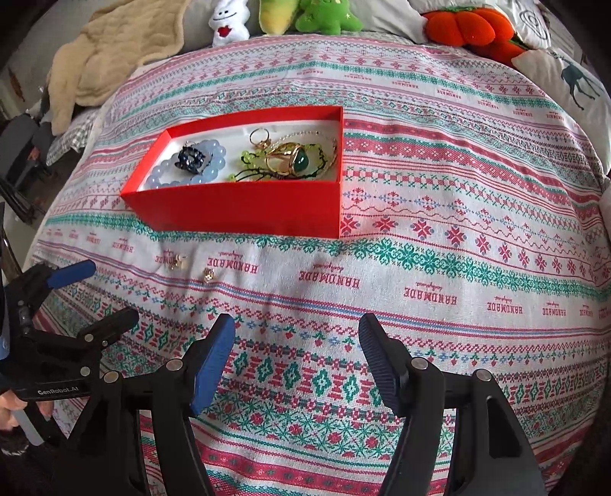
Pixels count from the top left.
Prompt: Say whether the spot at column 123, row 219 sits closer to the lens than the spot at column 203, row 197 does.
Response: No.

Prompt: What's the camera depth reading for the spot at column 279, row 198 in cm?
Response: 13.7

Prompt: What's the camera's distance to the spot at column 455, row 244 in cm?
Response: 14.6

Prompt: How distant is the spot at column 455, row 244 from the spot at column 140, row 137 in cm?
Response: 43.1

